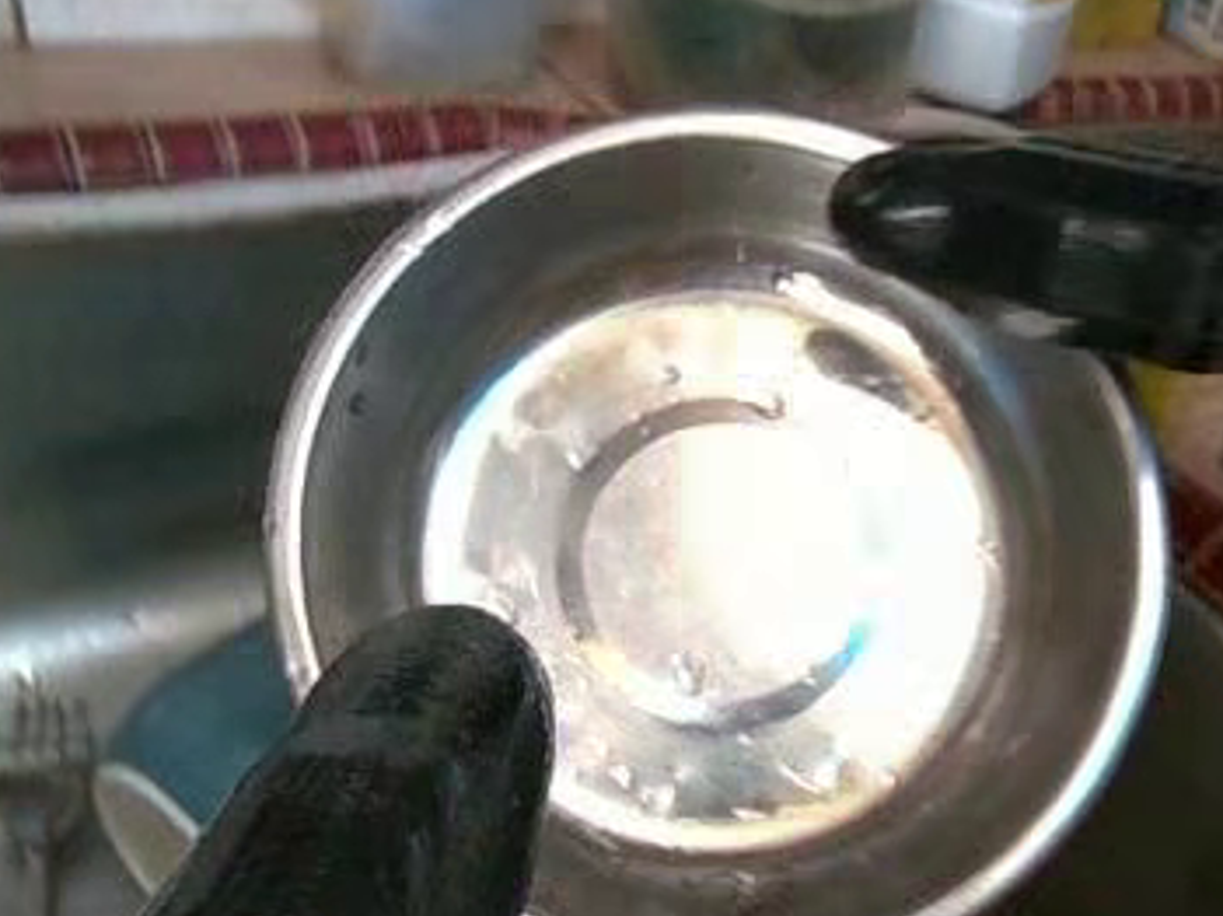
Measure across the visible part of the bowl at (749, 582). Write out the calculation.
Physical size ≈ 14.1 cm
Edges: (430, 215), (1012, 885)
Size in pixels = √((1012 − 430)² + (885 − 215)²) = 887 px
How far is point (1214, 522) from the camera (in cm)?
30.5
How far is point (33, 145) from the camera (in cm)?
34.9
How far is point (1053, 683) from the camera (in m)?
0.240
